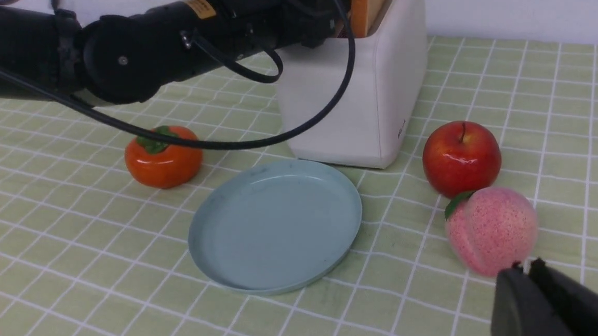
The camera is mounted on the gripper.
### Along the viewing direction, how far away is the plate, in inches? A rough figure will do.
21 inches

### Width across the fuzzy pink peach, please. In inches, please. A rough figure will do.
3 inches

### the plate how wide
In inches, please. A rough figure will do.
7 inches

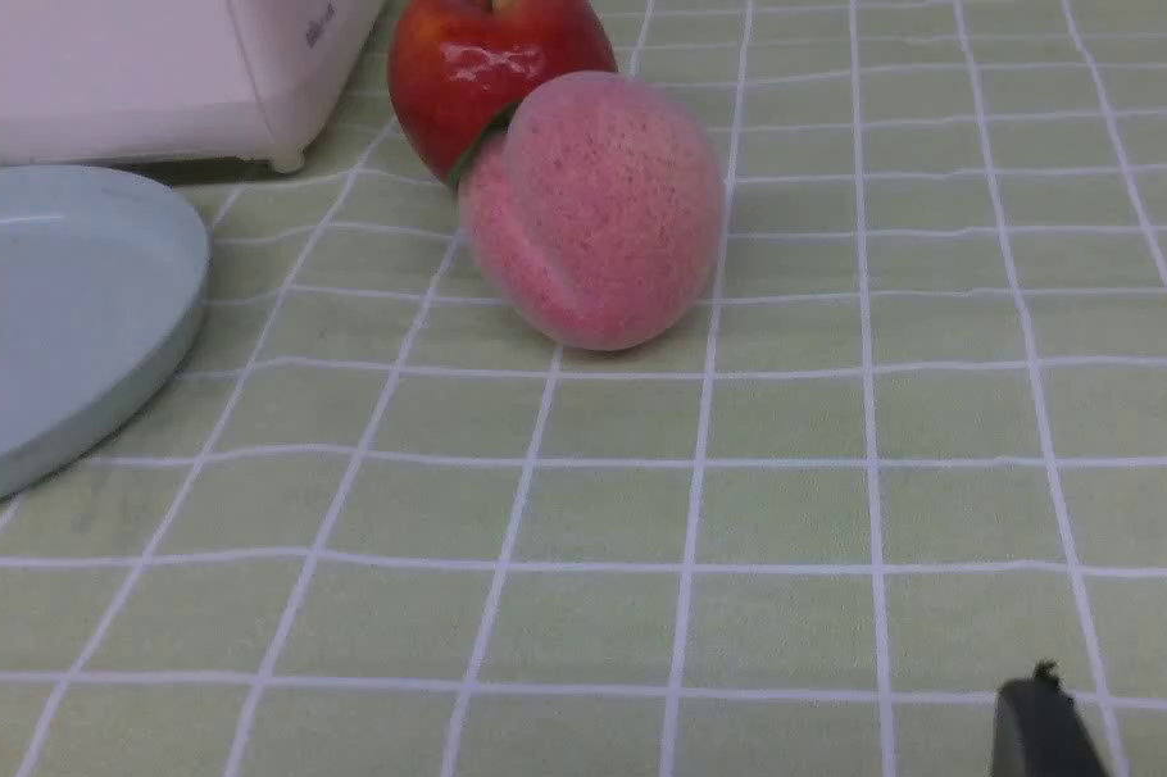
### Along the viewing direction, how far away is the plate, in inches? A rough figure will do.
16 inches

